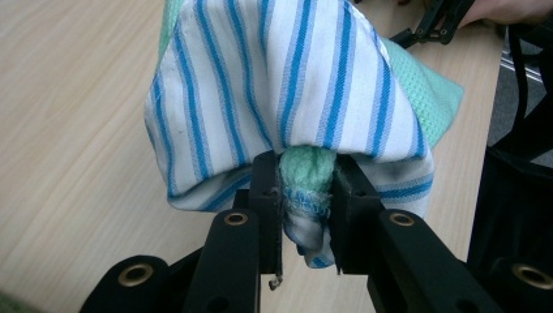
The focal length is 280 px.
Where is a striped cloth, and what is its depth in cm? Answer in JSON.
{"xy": [281, 84], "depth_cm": 8.3}
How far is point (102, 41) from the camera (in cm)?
30.5
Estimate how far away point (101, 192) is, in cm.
25.2
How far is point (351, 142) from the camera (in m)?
0.082
